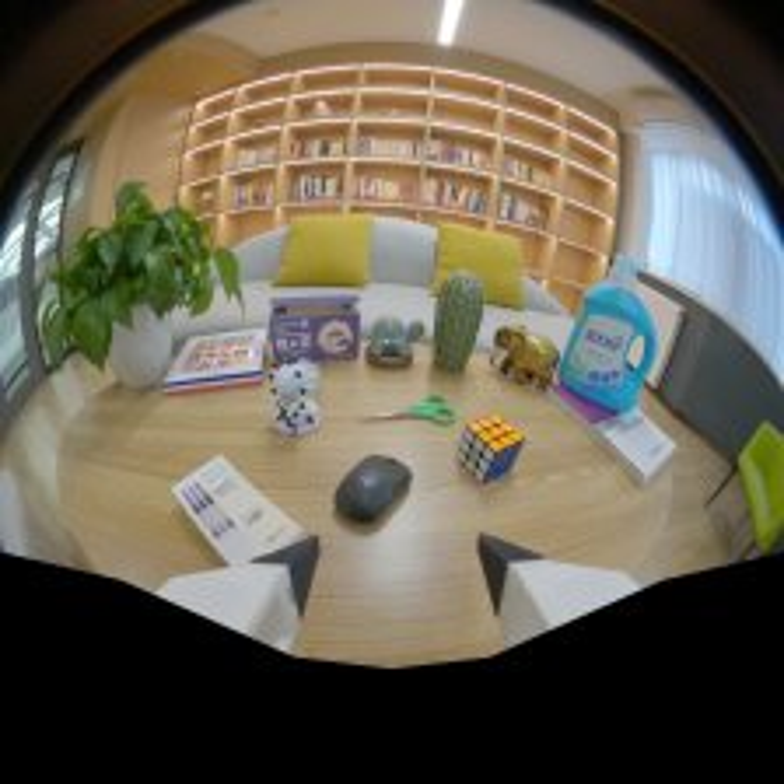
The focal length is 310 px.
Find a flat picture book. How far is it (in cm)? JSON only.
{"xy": [218, 362], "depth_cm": 47.6}
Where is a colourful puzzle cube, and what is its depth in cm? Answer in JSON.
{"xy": [491, 449], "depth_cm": 31.5}
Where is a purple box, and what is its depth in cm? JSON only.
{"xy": [316, 327], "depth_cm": 51.2}
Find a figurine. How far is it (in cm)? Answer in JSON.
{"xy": [295, 397], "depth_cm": 34.7}
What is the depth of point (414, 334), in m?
0.543
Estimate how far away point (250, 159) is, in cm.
178.9
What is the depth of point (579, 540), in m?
0.264
